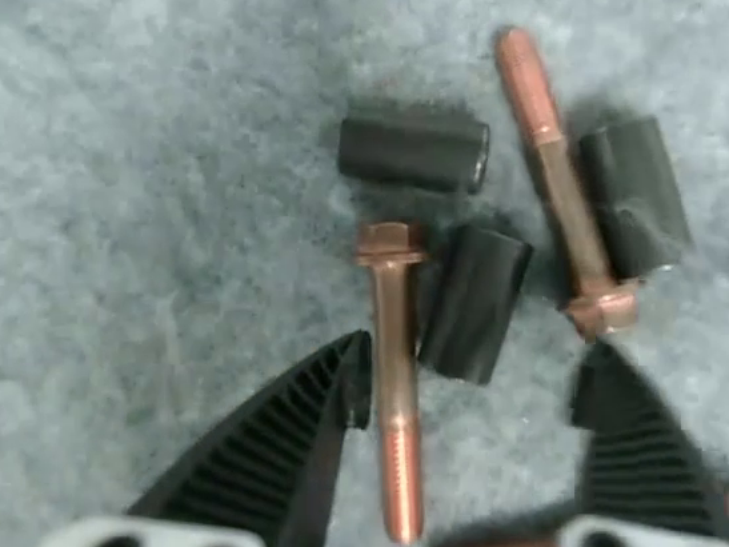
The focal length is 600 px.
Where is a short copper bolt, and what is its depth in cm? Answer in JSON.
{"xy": [604, 307], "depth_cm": 12.7}
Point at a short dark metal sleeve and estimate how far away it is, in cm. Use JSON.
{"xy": [624, 158], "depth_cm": 13.1}
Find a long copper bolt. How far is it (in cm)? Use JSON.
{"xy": [391, 250], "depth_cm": 13.7}
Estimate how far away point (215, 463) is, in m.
0.086
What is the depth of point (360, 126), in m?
0.138
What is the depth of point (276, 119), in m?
0.156
